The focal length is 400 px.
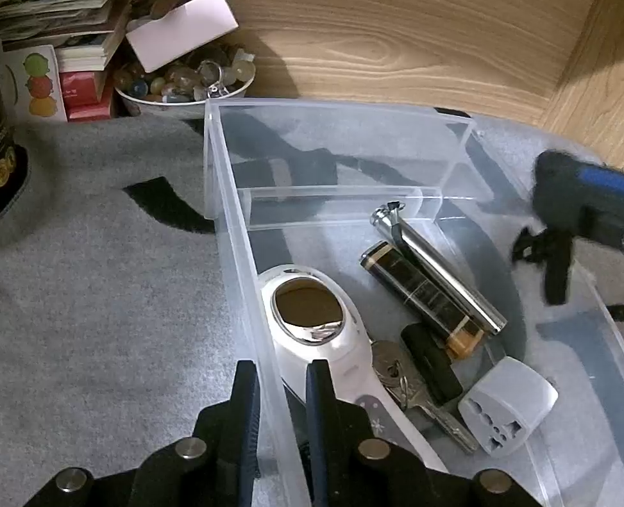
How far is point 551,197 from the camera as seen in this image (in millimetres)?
118

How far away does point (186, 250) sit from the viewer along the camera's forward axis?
0.676ft

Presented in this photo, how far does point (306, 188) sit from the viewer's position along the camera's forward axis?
0.223 metres

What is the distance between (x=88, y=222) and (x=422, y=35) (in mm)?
350

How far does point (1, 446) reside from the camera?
117 mm

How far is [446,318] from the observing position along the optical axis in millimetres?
196

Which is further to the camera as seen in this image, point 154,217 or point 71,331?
point 154,217

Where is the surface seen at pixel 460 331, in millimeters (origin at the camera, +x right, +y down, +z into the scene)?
(78, 40, 194)

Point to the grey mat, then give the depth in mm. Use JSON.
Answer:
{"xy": [94, 309], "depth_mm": 172}

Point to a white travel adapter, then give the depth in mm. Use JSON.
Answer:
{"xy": [506, 405], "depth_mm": 146}

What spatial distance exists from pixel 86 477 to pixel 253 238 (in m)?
0.171

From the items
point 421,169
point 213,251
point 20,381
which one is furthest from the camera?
point 421,169

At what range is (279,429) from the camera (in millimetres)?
89

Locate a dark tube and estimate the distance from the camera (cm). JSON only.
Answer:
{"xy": [420, 302], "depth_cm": 20.0}

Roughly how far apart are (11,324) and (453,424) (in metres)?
0.225

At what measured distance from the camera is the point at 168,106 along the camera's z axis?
23.4 centimetres

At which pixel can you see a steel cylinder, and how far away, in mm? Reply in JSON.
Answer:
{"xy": [439, 270], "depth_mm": 215}

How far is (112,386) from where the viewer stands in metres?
0.151

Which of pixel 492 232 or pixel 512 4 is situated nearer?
pixel 492 232

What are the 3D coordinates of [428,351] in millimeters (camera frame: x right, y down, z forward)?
(58, 48, 186)

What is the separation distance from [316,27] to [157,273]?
0.871ft
